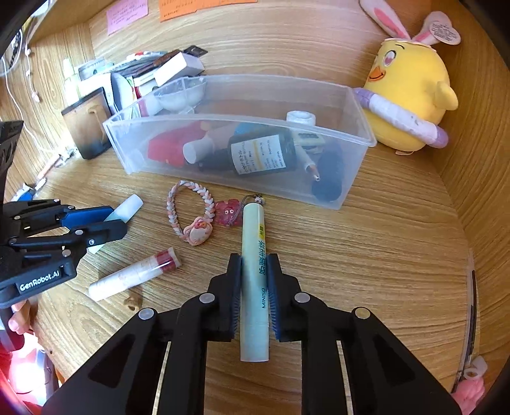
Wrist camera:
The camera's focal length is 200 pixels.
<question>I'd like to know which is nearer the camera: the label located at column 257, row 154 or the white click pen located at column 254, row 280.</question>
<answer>the white click pen</answer>
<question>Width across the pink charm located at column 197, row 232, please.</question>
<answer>0.022 m</answer>
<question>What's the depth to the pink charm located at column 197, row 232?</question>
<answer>0.142 m</answer>
